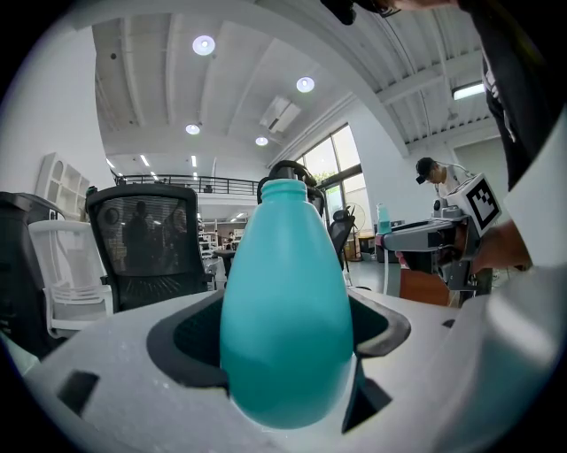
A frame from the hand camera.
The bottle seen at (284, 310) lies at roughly 0.062 m from the camera.
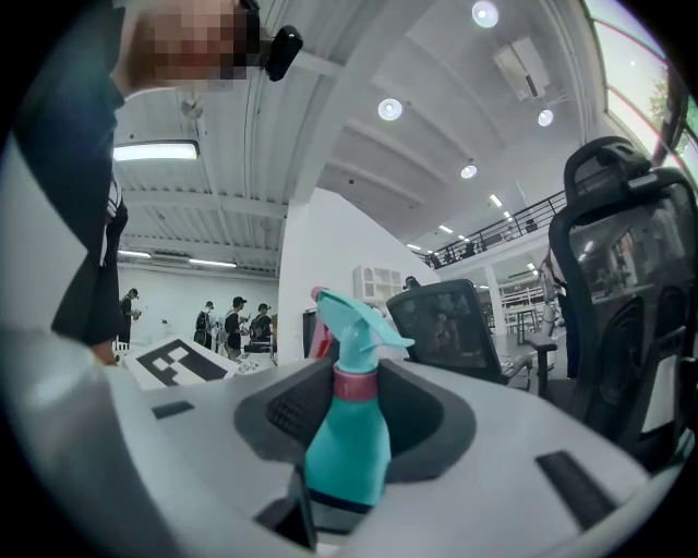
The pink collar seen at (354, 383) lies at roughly 0.095 m from the camera.
